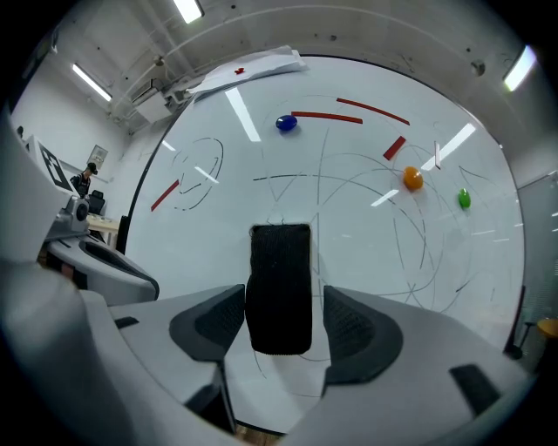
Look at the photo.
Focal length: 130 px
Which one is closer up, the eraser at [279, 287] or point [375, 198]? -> the eraser at [279, 287]
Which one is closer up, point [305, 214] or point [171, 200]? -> point [305, 214]
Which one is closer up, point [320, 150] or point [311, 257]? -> point [311, 257]
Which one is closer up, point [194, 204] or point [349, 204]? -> point [349, 204]
